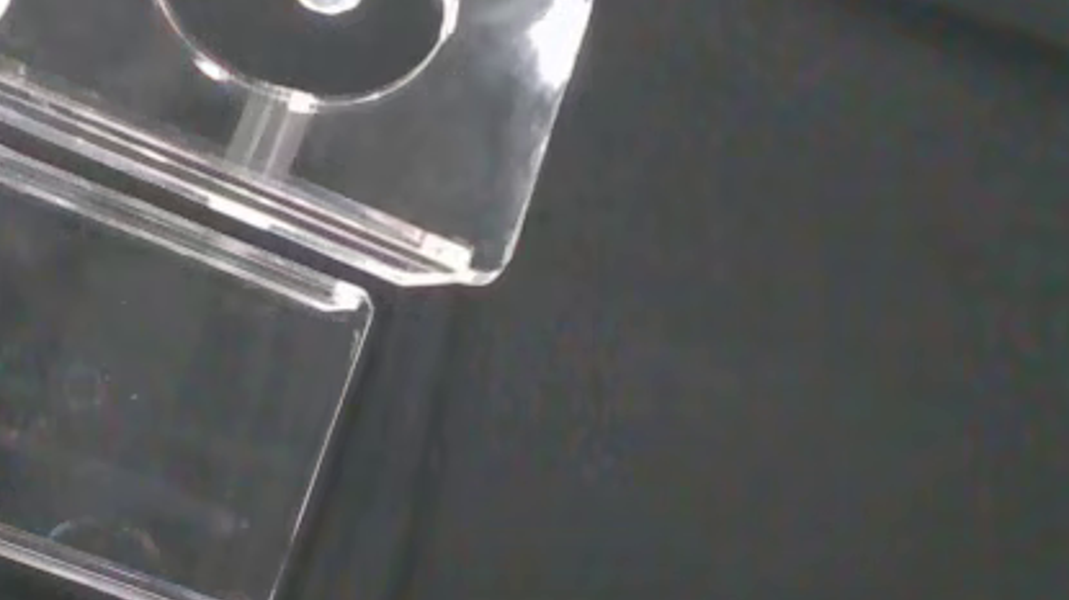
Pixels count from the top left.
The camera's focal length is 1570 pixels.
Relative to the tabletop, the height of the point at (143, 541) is 0 centimetres.
